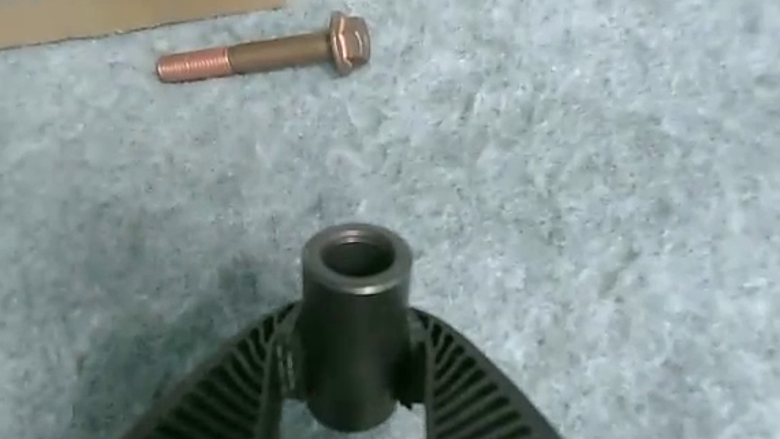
Tell me the distance from the viewpoint to the bolt. [inches] No need to be exact. Not visible? Then just say can't see it.
around 8 inches

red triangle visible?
no

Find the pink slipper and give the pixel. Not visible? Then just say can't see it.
can't see it

Locate the dark upright sleeve with one point. Not visible? Then just say can't see it.
<355, 320>

